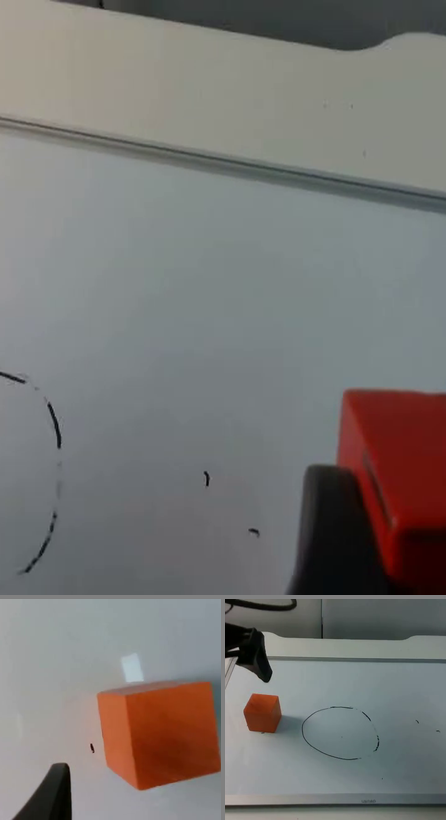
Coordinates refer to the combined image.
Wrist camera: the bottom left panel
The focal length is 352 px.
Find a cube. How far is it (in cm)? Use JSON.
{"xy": [160, 730], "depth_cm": 18.0}
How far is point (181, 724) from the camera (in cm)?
18.3
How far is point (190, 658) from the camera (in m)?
0.248
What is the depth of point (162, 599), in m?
0.245
